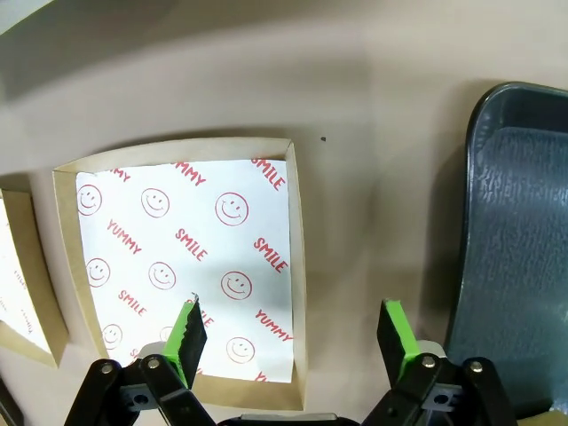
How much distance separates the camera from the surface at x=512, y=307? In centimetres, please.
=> Depth: 15.2 cm.
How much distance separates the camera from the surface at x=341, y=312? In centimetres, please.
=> Depth: 17.1 cm.
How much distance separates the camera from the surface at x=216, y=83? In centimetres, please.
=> Depth: 14.9 cm.
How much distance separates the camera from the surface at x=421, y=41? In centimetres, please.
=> Depth: 13.0 cm.
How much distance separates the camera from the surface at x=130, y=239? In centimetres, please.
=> Depth: 17.4 cm.
